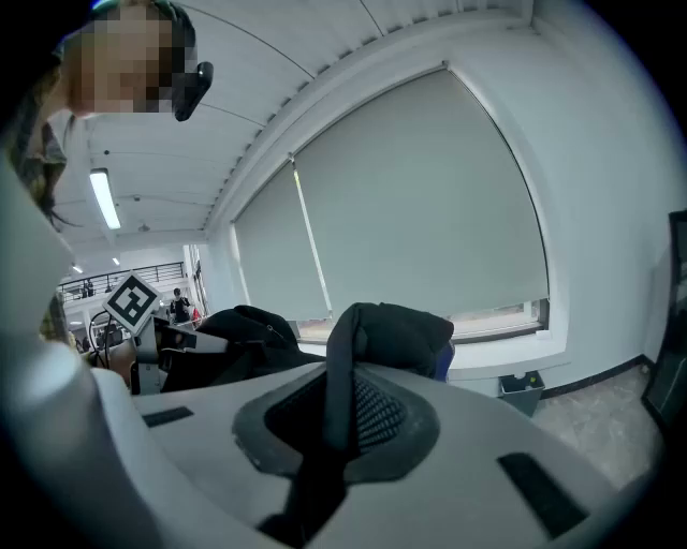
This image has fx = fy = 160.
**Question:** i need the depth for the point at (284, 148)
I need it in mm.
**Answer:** Around 1349 mm.

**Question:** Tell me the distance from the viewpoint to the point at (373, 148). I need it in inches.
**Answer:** Around 40.6 in.

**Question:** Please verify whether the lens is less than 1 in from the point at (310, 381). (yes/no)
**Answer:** No.

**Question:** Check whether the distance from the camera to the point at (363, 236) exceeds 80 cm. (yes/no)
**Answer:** Yes.

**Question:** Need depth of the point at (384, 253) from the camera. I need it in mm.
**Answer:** Around 1129 mm.

